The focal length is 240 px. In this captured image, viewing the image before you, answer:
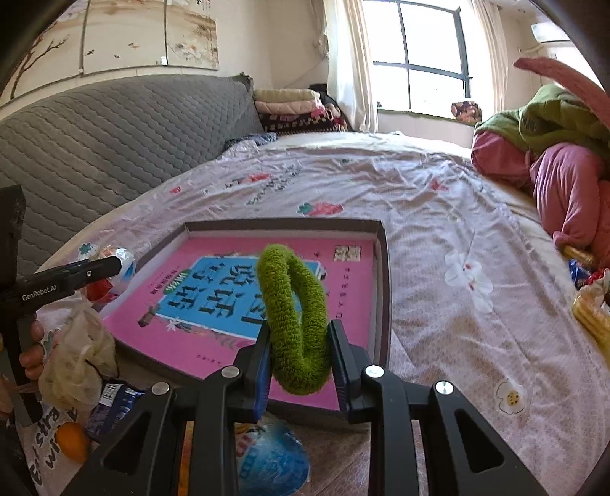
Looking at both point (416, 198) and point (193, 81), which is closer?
point (416, 198)

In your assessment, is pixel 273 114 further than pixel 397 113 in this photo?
No

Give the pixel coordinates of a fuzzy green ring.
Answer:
[294,317]

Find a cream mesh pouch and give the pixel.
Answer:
(76,363)

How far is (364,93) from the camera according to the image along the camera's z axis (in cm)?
190.2

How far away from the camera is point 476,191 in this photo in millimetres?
388

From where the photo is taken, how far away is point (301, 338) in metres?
0.100

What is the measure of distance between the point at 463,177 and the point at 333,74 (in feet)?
7.547

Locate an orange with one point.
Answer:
[73,441]

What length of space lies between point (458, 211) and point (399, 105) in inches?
125.37

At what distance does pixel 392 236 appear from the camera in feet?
0.990

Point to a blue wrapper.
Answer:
[111, 405]

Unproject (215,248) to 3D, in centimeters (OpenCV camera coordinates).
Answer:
(-12.4, -2.6, 31.8)

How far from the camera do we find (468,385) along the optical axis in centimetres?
12.3

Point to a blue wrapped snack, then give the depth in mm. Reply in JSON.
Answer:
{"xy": [271, 458], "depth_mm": 74}

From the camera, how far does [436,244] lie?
0.271 meters

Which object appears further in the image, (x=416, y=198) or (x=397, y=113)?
(x=397, y=113)

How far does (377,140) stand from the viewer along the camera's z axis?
1069 millimetres

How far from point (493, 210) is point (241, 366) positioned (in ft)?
1.514

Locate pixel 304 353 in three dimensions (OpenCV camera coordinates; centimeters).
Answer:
(0.1, 3.8, 9.7)

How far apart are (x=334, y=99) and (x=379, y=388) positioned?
8.791 feet
